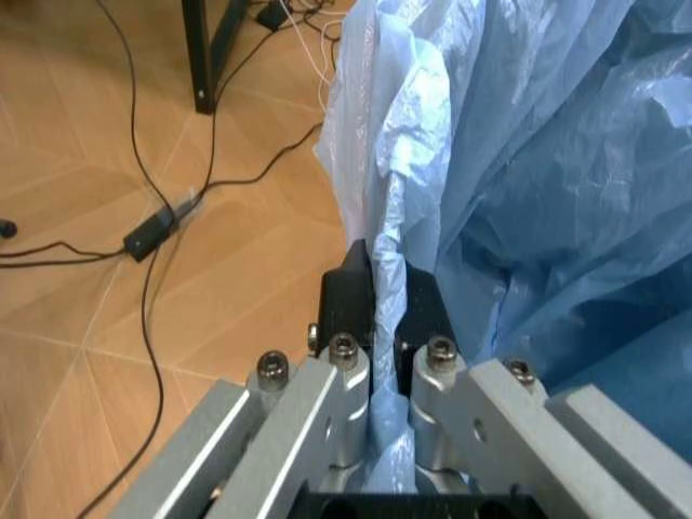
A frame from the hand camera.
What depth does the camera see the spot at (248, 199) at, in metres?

1.027

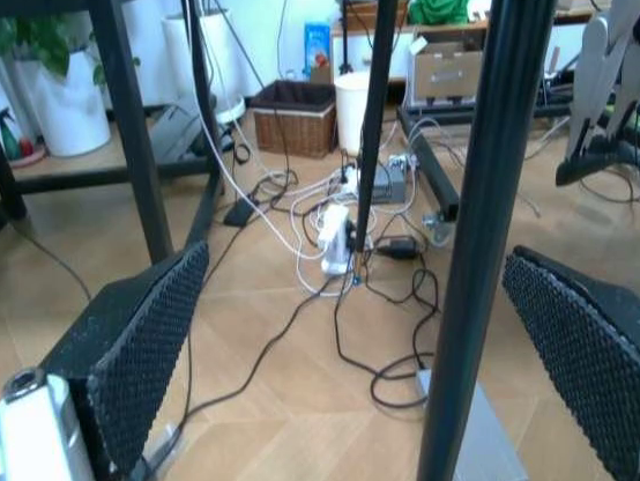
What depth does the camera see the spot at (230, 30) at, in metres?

2.223

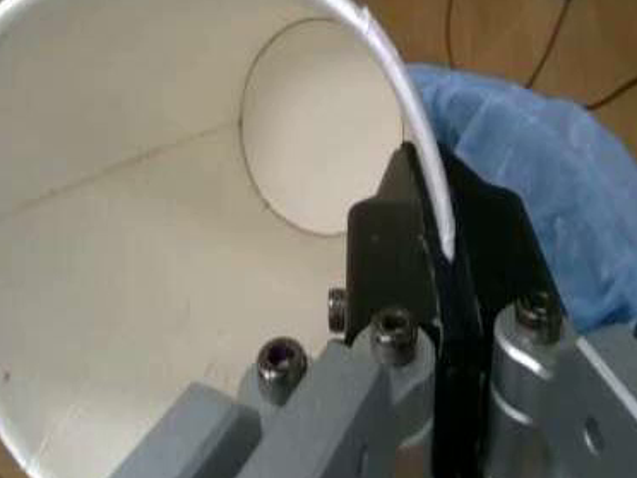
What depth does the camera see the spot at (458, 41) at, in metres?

1.298

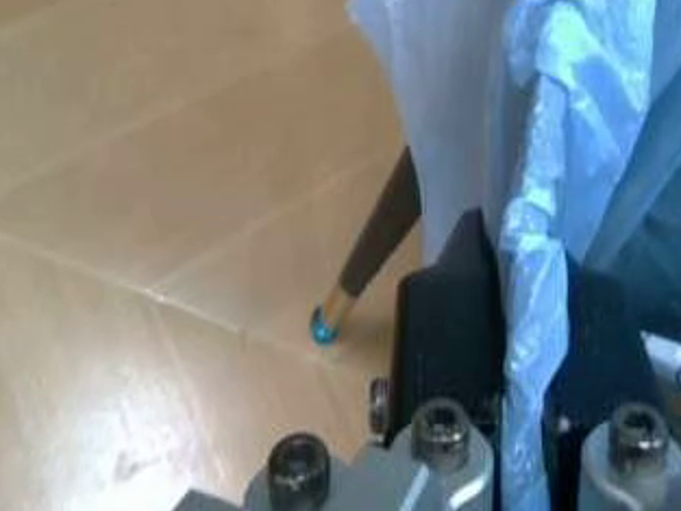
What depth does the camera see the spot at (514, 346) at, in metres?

0.100

